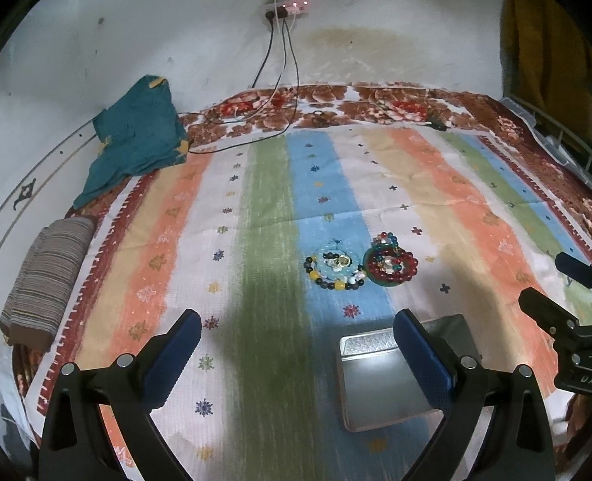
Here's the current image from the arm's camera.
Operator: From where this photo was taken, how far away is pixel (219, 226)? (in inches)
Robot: 16.4 in
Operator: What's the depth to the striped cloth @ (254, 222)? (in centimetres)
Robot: 41.7 cm
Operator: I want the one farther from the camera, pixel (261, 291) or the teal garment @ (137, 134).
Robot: the teal garment @ (137, 134)
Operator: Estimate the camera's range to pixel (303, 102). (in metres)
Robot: 0.811 m
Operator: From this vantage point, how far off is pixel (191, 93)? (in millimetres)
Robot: 818 mm
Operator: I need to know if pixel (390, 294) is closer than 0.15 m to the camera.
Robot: nope
